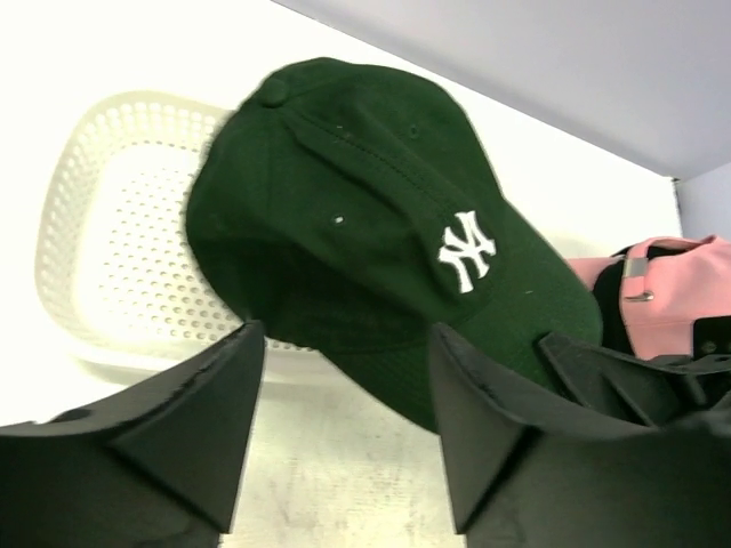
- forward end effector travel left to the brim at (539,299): 6.8 cm
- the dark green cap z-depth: 20.0 cm
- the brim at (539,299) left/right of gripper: right
